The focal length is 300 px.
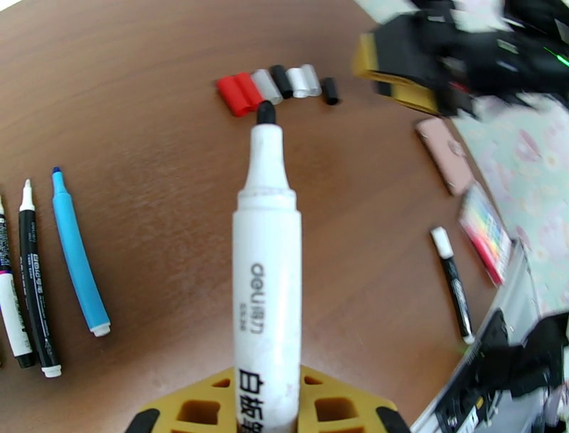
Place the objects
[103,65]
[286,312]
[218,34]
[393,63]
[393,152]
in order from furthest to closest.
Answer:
[393,152] > [218,34] > [103,65] > [393,63] > [286,312]

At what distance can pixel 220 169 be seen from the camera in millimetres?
228

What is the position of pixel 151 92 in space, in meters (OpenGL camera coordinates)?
(-0.103, 0.115, -0.225)

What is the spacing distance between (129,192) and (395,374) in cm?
27.1

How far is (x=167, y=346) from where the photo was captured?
0.176 meters

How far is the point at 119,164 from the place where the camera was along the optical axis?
0.198m

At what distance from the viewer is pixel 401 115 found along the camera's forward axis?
348 millimetres

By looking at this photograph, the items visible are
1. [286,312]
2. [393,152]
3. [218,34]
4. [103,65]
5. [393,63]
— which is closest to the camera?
[286,312]

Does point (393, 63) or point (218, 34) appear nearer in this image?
point (393, 63)

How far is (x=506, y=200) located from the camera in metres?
0.437

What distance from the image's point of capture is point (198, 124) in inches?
9.14

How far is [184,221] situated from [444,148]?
0.341 metres

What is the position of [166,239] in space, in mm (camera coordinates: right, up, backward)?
(-72, -9, -197)

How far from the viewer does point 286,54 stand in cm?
30.1

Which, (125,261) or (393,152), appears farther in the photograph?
(393,152)

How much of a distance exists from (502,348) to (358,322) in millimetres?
219

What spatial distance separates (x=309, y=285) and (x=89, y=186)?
0.181 m

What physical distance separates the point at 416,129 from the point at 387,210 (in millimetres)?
157

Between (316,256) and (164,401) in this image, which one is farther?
(316,256)

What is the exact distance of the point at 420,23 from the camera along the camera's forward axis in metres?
0.156

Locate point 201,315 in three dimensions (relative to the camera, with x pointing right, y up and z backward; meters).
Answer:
(-0.046, -0.059, -0.191)

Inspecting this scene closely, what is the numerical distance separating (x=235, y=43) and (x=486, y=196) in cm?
43.9

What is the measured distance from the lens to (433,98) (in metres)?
0.209
